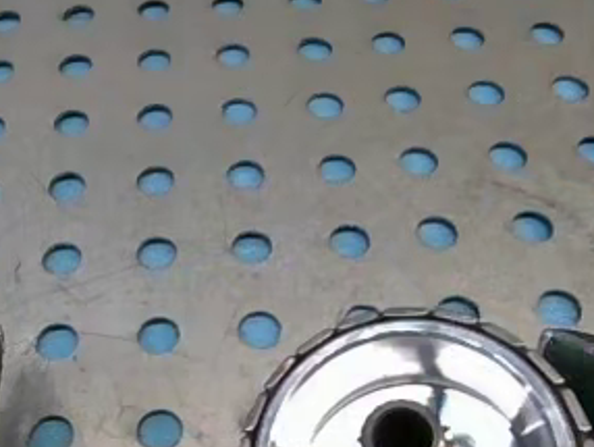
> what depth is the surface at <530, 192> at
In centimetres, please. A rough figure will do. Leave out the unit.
14
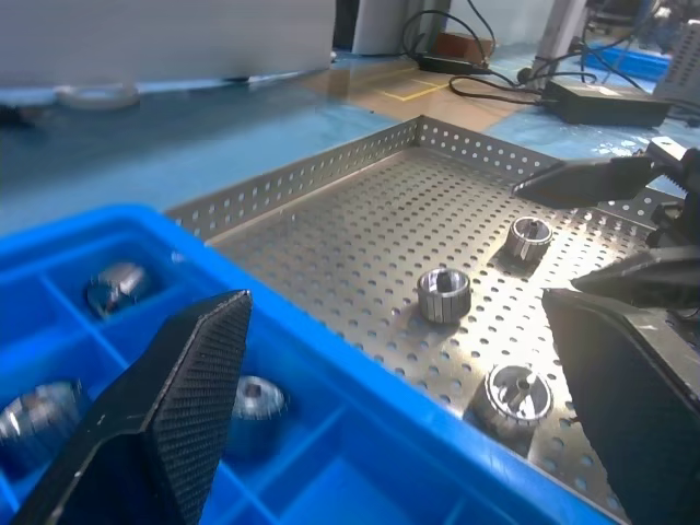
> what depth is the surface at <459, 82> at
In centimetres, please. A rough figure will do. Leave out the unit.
88
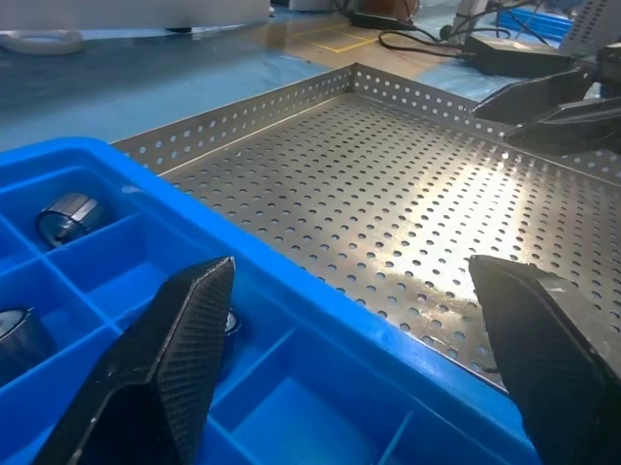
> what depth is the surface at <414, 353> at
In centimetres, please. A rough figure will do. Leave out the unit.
15
